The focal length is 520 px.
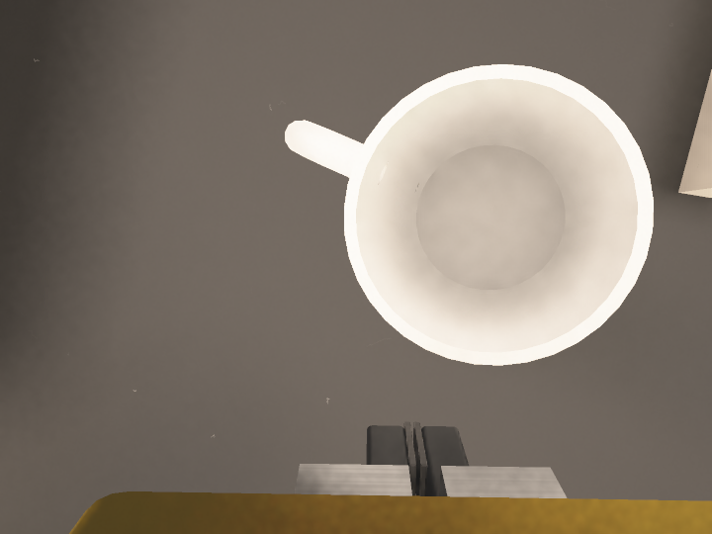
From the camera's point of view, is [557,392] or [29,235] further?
[29,235]

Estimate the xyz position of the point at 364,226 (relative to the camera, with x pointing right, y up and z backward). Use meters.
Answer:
(0.002, 0.010, -0.133)

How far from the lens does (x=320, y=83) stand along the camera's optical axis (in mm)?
239

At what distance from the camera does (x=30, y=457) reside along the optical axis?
30.0 cm

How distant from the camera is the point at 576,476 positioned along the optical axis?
227 mm

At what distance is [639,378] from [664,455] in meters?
0.034

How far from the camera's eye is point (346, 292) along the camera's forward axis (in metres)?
0.245

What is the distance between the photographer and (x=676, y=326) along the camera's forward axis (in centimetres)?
21.2

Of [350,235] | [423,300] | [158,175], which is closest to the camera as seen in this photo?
[350,235]

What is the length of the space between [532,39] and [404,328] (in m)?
0.154

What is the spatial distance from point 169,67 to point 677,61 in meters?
0.224

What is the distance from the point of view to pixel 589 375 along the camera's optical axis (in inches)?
8.72

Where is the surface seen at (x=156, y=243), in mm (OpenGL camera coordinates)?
(-102, 12, -267)

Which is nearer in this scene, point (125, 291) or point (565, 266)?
point (565, 266)

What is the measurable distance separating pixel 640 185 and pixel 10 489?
14.15 inches

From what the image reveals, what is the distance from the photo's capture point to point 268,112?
246 millimetres

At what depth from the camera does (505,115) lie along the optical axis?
0.503 feet
